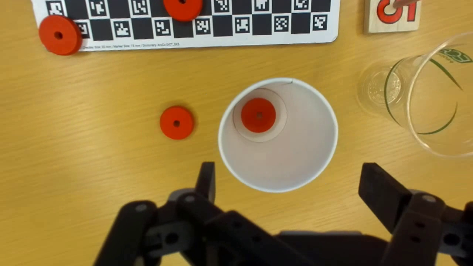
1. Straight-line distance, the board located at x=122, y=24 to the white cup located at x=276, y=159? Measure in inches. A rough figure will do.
8 inches
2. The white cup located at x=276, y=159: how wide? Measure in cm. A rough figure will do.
9 centimeters
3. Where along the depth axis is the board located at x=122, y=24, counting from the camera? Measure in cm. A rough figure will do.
27 centimeters
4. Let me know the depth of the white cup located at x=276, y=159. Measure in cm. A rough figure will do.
26 centimeters
